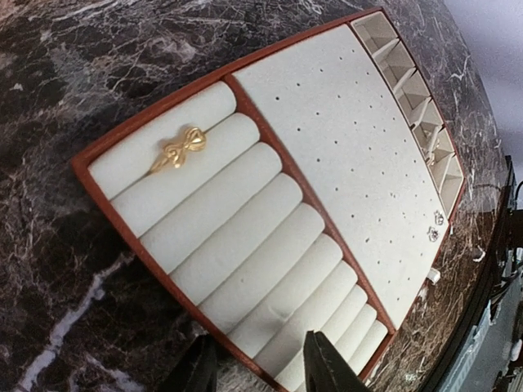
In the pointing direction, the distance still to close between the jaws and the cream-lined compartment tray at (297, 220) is 1.1 inches.
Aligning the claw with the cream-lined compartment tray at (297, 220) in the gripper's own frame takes 0.5 inches right and 1.5 inches up.
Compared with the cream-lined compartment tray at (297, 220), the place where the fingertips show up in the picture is lower.
